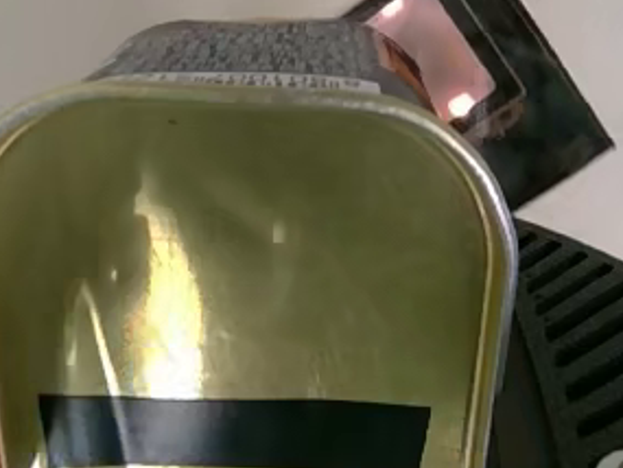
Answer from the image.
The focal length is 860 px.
need distance the surface at <586, 423> to the surface at <490, 383>
Answer in a sentence.
In the real scene, the surface at <586, 423> and the surface at <490, 383> are separated by 1.4 centimeters, point to point.
Estimate the true distance between the surface at <263, 147> and the surface at <591, 287>. Answer in a sentence.
The Euclidean distance from the surface at <263, 147> to the surface at <591, 287> measures 4.4 centimeters.
Camera distance of the surface at <490, 383>? Answer in a sentence.
The camera sees the surface at <490, 383> at a depth of 9.6 centimeters.
Is the separation between the surface at <621, 438> and the camera under 20 centimeters? Write 1 for yes and 0 for no.
1
By how much does the camera's distance to the surface at <414, 66> exceed its distance to the surface at <586, 423>? Answer in a sentence.
The extra depth of the surface at <414, 66> over the surface at <586, 423> is 9.8 centimeters.
Is the gap between the camera and the surface at <123, 272> smaller than 6.7 centimeters? Write 1 for yes and 0 for no.
0
In this image, is the surface at <263, 147> over 4.9 centimeters away from the camera? Write 1 for yes and 0 for no.
1
